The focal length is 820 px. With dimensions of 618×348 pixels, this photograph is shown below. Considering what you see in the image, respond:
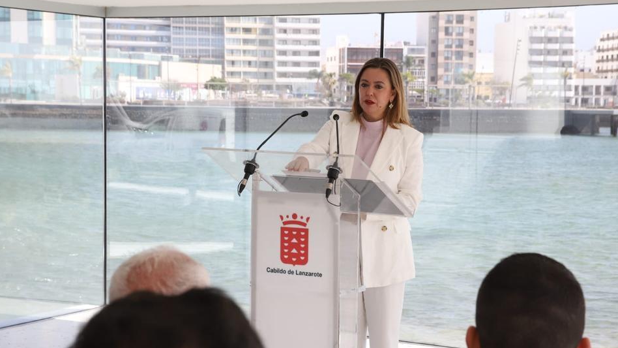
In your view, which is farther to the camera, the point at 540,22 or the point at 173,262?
the point at 540,22

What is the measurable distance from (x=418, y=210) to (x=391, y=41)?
1458mm

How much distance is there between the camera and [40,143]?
6.60m

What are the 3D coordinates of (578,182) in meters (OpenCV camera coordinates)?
(2.05, 0.06, 6.21)

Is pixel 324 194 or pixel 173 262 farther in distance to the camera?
pixel 324 194

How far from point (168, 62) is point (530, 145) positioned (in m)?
2.90

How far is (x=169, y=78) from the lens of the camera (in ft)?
21.8

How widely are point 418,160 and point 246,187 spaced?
2.66 feet

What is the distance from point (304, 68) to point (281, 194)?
3.29 metres

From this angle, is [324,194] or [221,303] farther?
[324,194]

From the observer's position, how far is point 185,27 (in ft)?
21.3

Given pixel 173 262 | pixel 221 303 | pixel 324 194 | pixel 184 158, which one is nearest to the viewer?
pixel 221 303

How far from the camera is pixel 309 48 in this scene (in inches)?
247

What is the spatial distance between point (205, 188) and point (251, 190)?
145 inches

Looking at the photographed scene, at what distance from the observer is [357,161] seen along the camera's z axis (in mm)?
3617

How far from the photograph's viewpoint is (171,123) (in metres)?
6.69

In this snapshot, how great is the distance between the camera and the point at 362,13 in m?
5.86

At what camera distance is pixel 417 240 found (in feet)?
22.5

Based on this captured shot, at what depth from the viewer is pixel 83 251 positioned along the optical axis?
6.82 m

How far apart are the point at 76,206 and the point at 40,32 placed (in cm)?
145

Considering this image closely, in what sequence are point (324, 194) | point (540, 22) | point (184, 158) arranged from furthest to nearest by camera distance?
point (184, 158) → point (540, 22) → point (324, 194)

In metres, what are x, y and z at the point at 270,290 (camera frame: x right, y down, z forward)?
(-0.15, 0.45, 3.19)

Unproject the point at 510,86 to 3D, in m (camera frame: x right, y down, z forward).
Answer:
(1.44, -0.62, 5.86)
